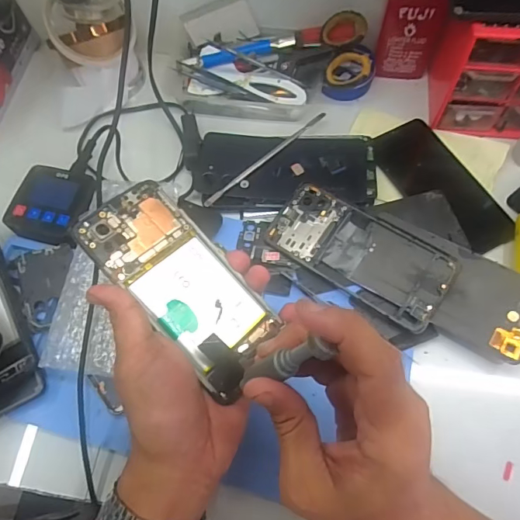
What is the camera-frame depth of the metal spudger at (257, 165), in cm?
43.2
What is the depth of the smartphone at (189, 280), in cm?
29.8
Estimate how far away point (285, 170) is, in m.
0.423
